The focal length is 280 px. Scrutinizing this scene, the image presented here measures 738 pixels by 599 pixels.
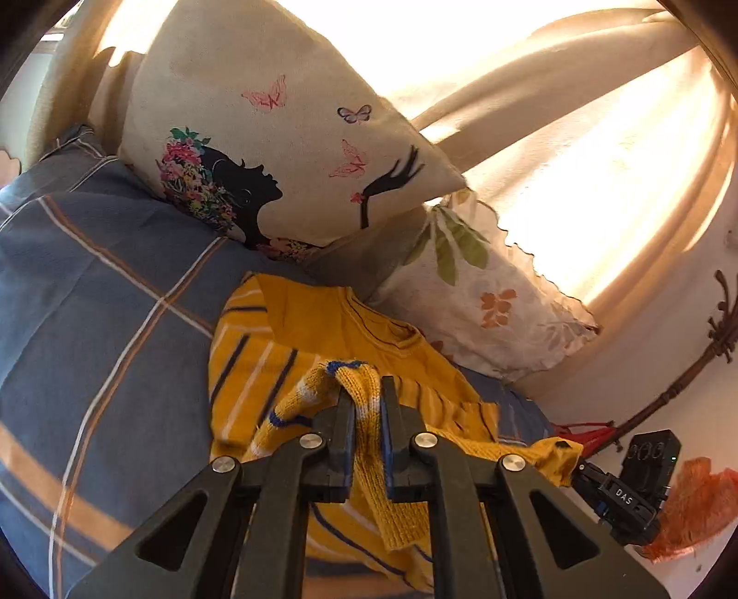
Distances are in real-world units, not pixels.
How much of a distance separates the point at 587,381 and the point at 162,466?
966mm

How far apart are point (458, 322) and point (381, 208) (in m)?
0.246

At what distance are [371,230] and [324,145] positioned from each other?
0.198 metres

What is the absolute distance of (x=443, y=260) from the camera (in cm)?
37.8

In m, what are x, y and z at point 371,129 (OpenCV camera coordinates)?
(0.004, -0.162, 0.219)

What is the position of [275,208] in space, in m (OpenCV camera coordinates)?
(-0.099, -0.108, 0.280)

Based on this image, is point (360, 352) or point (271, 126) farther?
point (360, 352)

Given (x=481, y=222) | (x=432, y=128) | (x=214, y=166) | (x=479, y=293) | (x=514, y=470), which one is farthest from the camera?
(x=479, y=293)

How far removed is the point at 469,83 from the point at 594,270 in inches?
17.71

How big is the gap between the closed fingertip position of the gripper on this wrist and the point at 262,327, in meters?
0.155

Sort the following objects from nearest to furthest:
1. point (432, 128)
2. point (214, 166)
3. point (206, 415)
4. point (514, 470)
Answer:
1. point (514, 470)
2. point (206, 415)
3. point (214, 166)
4. point (432, 128)

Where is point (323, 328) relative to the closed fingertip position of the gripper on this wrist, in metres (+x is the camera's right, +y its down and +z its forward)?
(-0.051, -0.012, 0.199)

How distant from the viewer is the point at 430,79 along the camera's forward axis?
0.258 meters

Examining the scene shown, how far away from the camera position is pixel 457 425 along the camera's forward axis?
35.2 cm

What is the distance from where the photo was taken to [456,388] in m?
0.440

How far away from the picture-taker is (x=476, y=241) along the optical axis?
0.353 metres

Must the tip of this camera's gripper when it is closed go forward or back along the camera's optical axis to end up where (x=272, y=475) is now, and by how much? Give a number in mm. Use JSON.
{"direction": "back", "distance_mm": 69}

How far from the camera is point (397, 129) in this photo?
22.4 centimetres

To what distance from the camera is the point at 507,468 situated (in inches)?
2.47

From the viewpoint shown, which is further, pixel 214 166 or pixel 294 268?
pixel 294 268

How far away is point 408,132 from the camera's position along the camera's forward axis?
0.750 ft

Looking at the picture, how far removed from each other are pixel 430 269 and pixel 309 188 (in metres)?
0.209

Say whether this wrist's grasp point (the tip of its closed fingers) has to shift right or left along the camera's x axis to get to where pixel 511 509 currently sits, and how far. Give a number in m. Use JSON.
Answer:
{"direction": "right", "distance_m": 0.036}

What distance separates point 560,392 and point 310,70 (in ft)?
3.076

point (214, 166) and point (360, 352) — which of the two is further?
point (360, 352)

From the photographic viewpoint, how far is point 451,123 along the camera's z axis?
28.9 cm

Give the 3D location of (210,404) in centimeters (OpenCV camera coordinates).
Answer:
(-12.3, 7.5, 19.0)
